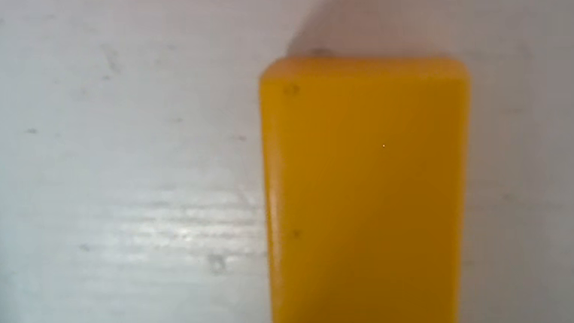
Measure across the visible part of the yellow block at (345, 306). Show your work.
True size ≈ 2.7 cm
Opposite edges: (272, 306), (457, 306)
Apparent size = 457 - 272 = 185 px
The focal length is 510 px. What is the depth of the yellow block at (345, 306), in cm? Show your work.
Distance = focal length × true size / apparent size = 510 × 2.7 / 185 = 7.4 cm
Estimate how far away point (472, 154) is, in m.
0.09
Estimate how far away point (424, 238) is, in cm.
7.2
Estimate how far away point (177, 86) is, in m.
0.09
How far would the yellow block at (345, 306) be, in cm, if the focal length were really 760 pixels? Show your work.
Distance = focal length × true size / apparent size = 760 × 2.7 / 185 = 11.1 cm
